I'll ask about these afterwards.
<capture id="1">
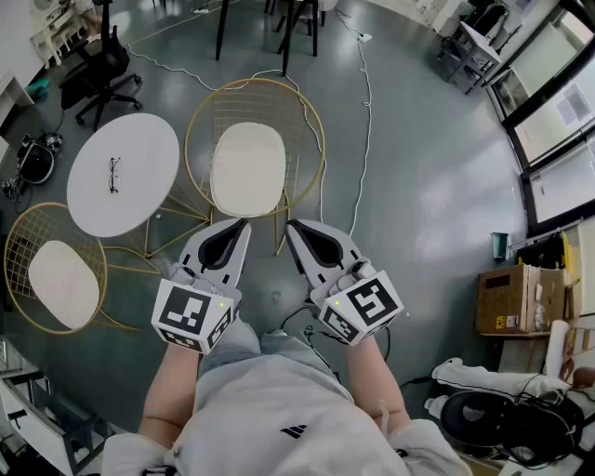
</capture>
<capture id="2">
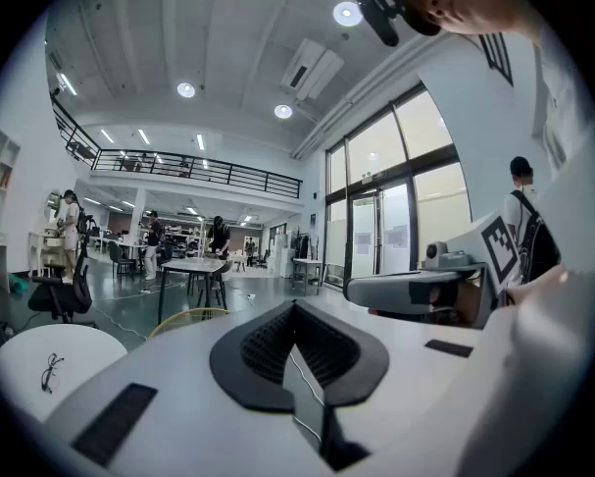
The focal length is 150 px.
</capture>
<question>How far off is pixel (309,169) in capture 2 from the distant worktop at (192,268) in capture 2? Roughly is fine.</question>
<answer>491 centimetres</answer>
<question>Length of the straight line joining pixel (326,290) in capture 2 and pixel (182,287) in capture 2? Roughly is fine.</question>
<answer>330 centimetres</answer>
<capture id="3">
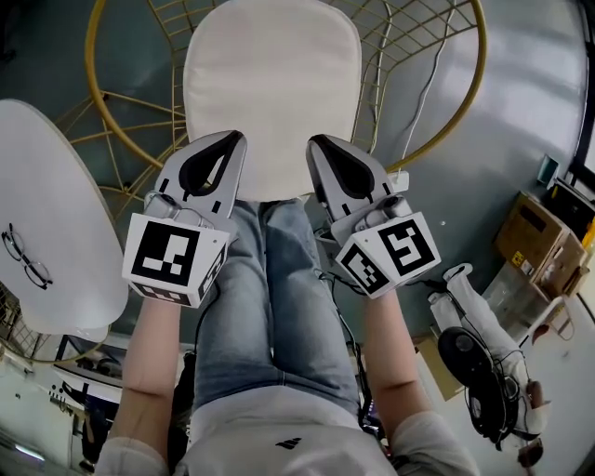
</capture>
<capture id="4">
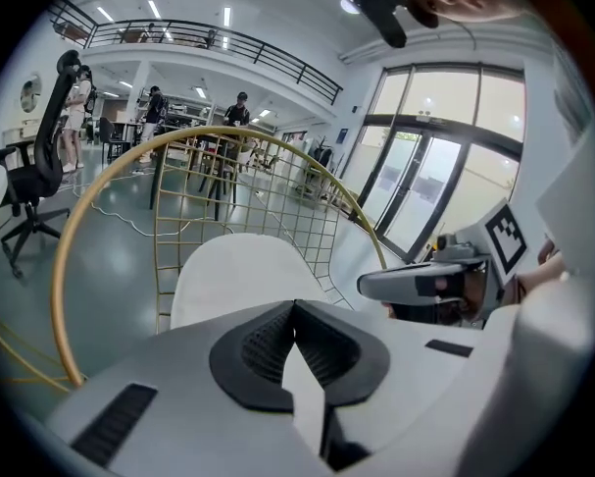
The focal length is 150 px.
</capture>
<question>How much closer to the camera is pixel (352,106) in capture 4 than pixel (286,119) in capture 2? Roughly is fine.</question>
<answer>117 centimetres</answer>
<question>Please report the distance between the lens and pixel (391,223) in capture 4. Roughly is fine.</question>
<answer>268 centimetres</answer>
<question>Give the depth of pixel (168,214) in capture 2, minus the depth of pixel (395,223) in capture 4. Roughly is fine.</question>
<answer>259 centimetres</answer>
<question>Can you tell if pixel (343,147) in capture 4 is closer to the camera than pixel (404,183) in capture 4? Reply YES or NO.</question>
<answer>NO</answer>
